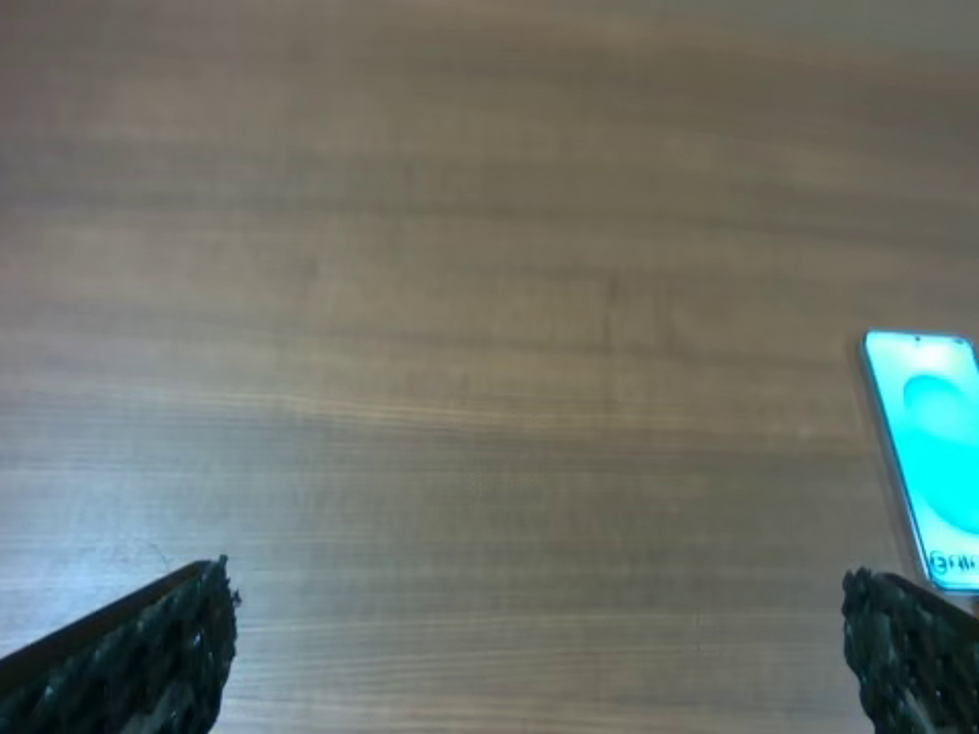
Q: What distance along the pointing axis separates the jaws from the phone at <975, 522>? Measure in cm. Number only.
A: 19.0
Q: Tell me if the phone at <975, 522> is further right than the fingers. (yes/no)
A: Yes.
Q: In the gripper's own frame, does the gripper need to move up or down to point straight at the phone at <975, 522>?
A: down
